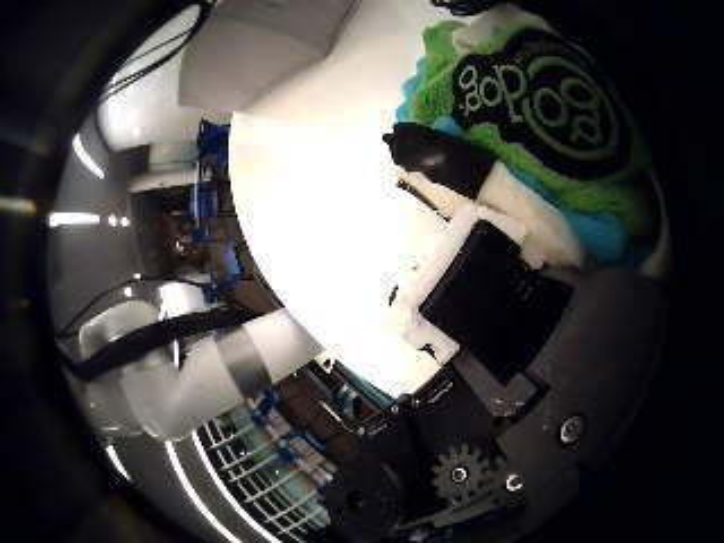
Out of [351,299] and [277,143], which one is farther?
[277,143]

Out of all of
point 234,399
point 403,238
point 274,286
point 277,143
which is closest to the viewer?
point 403,238

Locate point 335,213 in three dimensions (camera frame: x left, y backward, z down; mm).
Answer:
(20, -141, -45)

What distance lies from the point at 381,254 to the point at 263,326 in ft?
0.620

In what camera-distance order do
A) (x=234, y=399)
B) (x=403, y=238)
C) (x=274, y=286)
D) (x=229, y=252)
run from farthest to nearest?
(x=229, y=252) > (x=274, y=286) > (x=234, y=399) > (x=403, y=238)

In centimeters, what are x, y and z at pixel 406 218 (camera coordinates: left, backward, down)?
(-3.0, -10.5, -3.1)

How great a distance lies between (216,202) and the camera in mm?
2166

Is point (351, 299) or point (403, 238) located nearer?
point (403, 238)

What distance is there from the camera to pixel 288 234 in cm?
19.3

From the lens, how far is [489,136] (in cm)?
6.2

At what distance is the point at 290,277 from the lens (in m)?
0.208

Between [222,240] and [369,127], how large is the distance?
15.325 feet

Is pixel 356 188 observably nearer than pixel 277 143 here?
Yes

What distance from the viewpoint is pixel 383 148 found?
0.337ft

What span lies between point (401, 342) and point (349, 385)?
0.244 metres

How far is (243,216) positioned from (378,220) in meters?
0.304

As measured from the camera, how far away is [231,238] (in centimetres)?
303.6

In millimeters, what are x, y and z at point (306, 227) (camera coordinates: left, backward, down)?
(55, -169, -41)

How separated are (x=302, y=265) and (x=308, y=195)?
0.077 metres

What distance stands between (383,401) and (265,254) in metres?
0.316

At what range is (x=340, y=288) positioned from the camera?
155 millimetres

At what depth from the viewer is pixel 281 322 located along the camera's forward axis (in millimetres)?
220

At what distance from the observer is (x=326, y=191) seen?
14.2 cm
